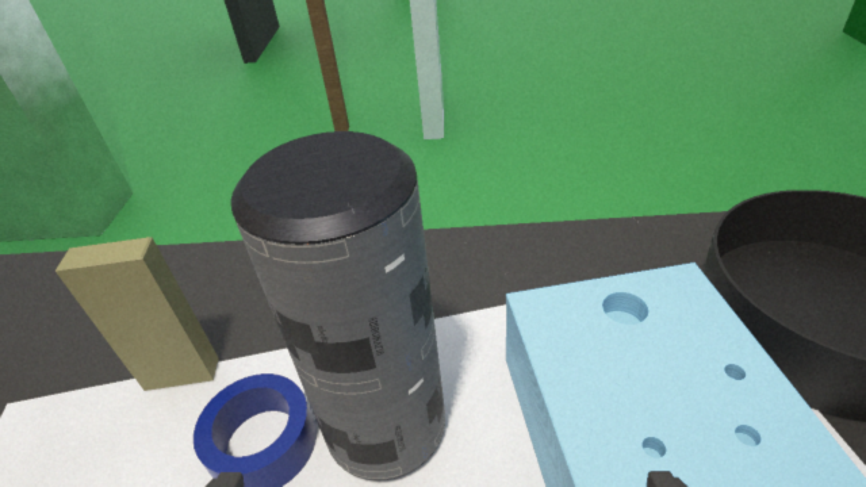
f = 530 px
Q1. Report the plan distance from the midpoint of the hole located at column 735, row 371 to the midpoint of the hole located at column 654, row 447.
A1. 4.6cm.

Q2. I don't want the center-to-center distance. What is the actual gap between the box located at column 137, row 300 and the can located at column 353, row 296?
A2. 6.6cm.

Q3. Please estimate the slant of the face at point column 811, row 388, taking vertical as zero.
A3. 6 degrees.

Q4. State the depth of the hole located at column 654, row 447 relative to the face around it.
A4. 0.7cm.

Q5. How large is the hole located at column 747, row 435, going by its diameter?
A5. 0.8cm.

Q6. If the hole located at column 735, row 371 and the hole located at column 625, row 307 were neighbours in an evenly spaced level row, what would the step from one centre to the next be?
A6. 4.4cm.

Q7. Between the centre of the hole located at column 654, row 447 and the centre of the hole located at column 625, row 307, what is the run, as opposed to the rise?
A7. 6.1cm.

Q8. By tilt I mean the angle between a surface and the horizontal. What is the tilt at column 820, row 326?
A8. 0 degrees.

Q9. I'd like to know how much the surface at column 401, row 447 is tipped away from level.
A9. 90 degrees.

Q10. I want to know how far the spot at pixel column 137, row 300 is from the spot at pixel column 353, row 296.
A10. 12.8cm.

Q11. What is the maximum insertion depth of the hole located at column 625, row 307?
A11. 1.2cm.

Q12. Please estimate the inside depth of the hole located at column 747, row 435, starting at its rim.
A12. 0.5cm.

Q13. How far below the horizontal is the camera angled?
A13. 40 degrees.

